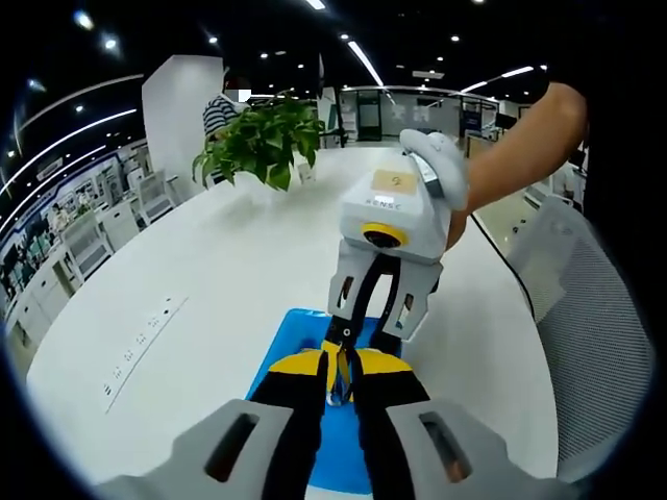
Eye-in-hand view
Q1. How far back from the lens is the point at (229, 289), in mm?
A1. About 340 millimeters from the camera.

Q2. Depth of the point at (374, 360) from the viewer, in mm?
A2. Somewhere near 90 millimeters.

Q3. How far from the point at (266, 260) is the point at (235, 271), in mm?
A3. The distance is about 65 millimeters.

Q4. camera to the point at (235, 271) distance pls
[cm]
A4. Approximately 38.2 centimeters.

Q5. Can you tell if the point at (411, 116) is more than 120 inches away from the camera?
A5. yes

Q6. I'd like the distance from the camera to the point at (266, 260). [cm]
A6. It's 40.2 centimeters away.

